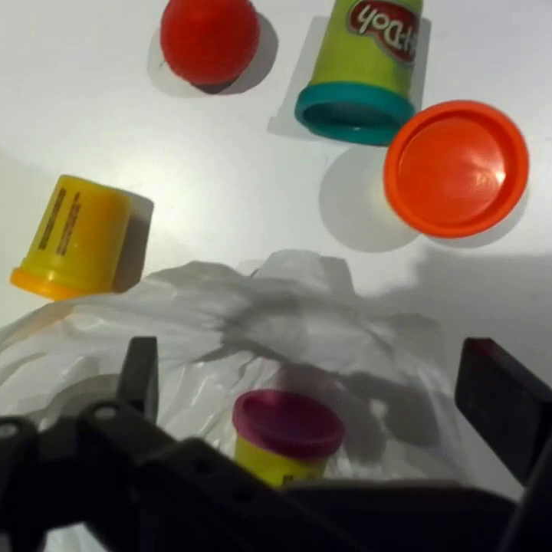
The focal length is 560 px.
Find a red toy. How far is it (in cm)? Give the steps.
Position in the image: (210, 27)
Edge pixels: (160, 42), (257, 42)
Span in the image = 257 - 160 = 97 px
Physical span ≈ 4.3 cm
Distance from the camera = focal length * physical span / span in the image = 560 * 4.3 / 97 = 24.8 cm
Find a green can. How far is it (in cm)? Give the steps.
Position in the image: (363, 70)
Edge pixels: (315, 67), (412, 73)
Span in the image = sqrt((412 - 315)^2 + (73 - 67)^2) = 97 px
Physical span ≈ 3.9 cm
Distance from the camera = focal length * physical span / span in the image = 560 * 3.9 / 97 = 22.5 cm
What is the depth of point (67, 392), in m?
0.247
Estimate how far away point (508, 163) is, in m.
0.216
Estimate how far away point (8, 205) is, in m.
0.304
